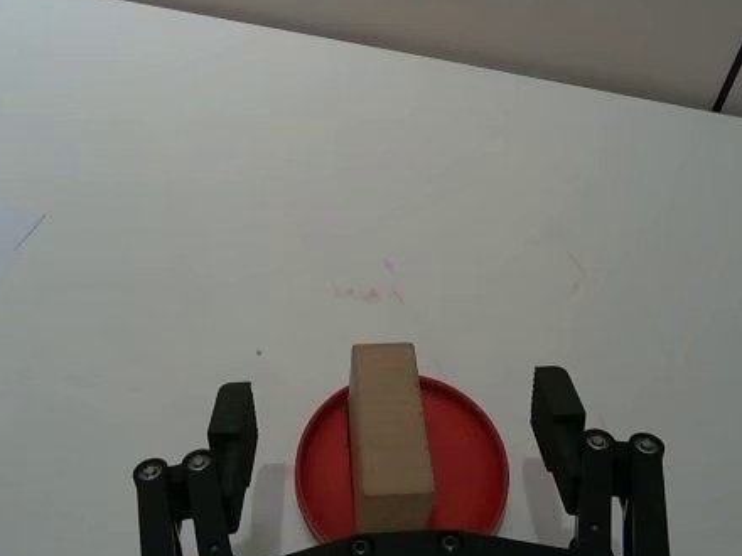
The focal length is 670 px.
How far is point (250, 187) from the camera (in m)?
0.310
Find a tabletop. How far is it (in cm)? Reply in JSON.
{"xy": [93, 157], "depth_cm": 31.5}
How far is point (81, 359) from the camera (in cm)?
24.3
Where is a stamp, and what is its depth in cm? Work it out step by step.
Pixel: (388, 438)
Opposite edges: (352, 439), (427, 435)
Span in pixels = √((427 − 352)² + (439 − 435)²) = 75 px
Actual span ≈ 2.1 cm
Depth = focal length × actual span / span in pixels = 670 × 2.1 / 75 = 18.8 cm
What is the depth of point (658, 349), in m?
0.267
